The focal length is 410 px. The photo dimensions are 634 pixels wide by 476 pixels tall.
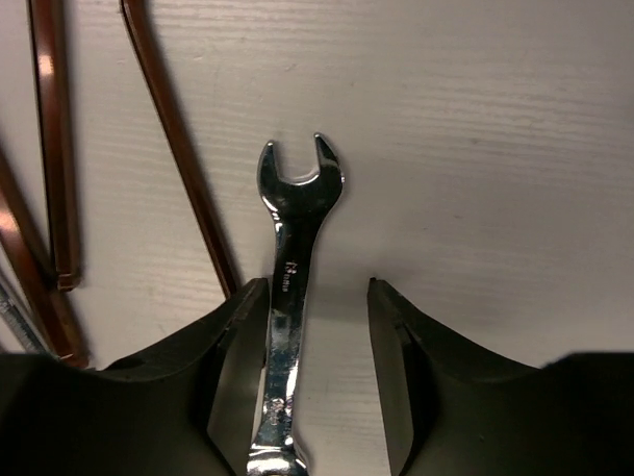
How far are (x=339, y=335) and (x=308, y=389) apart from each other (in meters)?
0.028

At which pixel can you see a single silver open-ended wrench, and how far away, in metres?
(290, 245), 0.145 metres

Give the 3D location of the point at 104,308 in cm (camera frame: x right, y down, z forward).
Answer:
(-8.4, 2.8, 16.1)

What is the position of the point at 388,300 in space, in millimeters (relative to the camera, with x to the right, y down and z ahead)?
(20, 18, 117)

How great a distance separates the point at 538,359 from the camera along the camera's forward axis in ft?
0.508

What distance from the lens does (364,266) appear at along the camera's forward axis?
148 millimetres

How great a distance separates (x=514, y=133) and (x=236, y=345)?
10.6 cm

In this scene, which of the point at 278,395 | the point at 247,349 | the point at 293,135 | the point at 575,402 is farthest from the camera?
the point at 278,395

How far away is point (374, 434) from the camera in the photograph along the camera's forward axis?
17.1 centimetres

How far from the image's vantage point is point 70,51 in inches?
5.16

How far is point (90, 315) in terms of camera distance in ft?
0.533

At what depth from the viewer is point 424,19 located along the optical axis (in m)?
0.122

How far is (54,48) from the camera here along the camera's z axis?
0.420ft

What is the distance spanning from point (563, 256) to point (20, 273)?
198mm

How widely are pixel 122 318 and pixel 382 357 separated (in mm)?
105

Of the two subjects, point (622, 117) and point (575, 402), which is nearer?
point (575, 402)

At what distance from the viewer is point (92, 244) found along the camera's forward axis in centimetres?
15.3

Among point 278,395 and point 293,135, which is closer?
point 293,135
